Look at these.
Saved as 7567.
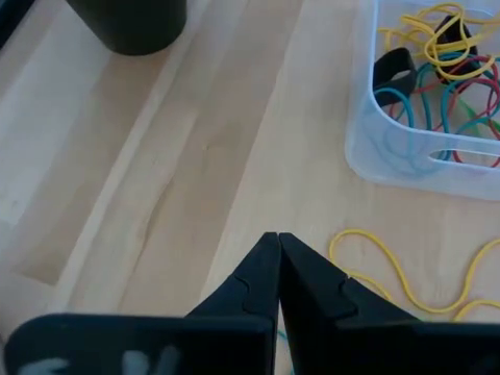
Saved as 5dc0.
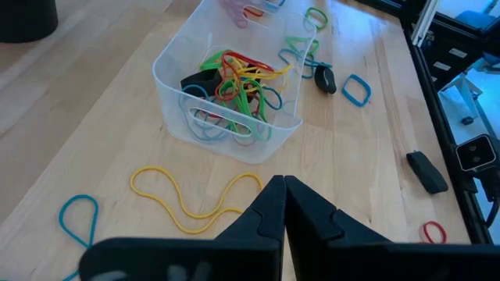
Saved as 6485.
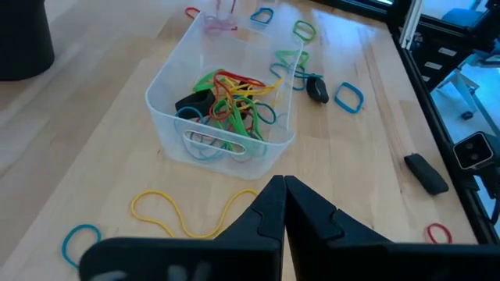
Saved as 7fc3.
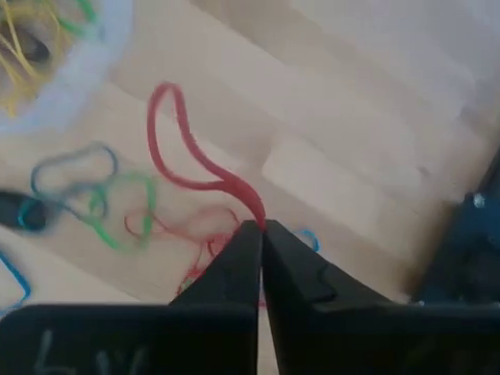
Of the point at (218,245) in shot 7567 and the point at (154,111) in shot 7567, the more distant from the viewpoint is the point at (154,111) in shot 7567.
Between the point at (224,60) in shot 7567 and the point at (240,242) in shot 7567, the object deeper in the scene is the point at (224,60) in shot 7567.
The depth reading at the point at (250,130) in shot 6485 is 31.1 cm.
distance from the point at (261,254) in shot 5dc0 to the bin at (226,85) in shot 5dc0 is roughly 28.4 cm
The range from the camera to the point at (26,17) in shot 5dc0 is 26.7 cm.
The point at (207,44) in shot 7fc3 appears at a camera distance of 27.9 cm.
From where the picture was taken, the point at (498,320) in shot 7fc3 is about 3.6 cm away.
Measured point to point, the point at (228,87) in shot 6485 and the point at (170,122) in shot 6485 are 12.6 cm apart.
